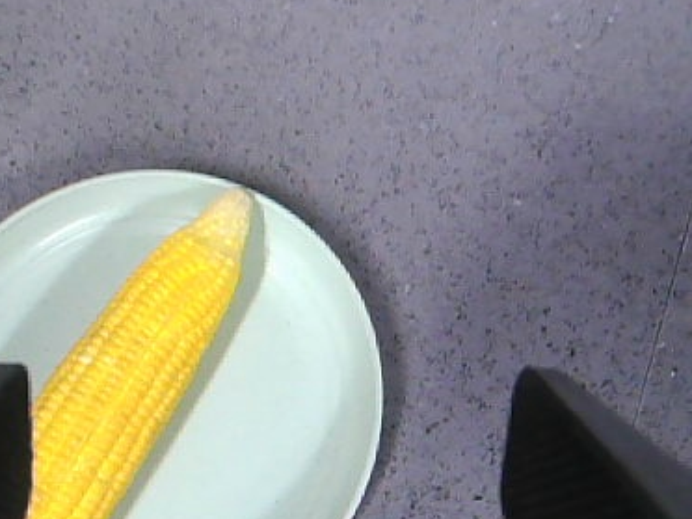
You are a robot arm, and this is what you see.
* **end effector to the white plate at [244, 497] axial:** 19.6 centimetres
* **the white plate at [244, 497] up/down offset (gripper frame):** 16.7 centimetres down
